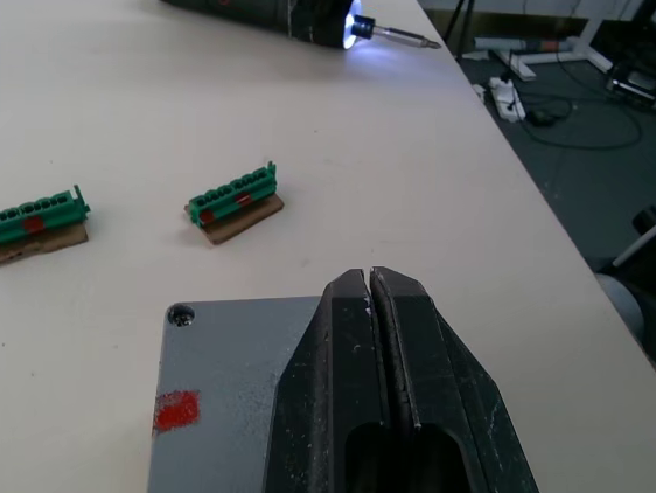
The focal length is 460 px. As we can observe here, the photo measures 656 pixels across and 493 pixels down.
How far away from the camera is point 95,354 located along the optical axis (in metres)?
0.17

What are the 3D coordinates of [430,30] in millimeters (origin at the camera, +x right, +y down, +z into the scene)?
(81, -170, 364)

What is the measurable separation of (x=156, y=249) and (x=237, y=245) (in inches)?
1.42

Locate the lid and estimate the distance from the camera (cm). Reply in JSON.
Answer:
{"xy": [220, 401], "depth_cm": 10.9}

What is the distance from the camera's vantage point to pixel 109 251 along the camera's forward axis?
20.5cm

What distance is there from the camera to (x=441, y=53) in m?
0.34

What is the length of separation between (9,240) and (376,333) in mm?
191

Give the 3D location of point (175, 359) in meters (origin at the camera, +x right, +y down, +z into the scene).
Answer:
(-0.038, 0.028, 0.115)

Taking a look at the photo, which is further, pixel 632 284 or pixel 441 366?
pixel 632 284

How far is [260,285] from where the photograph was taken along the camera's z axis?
0.20 meters

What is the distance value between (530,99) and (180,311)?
1680mm

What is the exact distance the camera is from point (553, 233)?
0.23 metres

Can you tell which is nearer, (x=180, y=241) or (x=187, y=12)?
(x=180, y=241)

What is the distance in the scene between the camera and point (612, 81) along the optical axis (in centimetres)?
162.5

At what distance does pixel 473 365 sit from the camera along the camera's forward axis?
0.07 metres

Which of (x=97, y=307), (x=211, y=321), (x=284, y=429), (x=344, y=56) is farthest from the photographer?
(x=344, y=56)

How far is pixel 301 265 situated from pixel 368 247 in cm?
3.3

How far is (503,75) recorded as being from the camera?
1.63 metres
